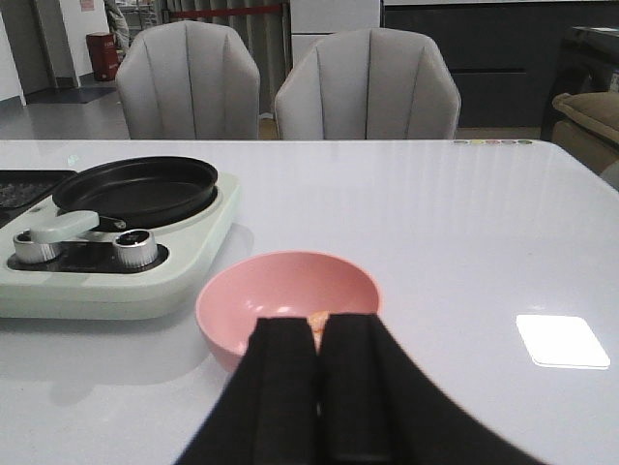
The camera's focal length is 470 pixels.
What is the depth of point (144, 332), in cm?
40.1
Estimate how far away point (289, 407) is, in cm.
8.1
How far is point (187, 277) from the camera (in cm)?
38.0
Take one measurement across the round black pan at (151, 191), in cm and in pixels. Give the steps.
Physical span ~ 15.3 cm
Opposite edges: (55, 203), (214, 185)
Span in the image = sqrt((214 - 55)**2 + (203 - 185)**2) = 160 px
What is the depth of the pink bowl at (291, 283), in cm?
36.5
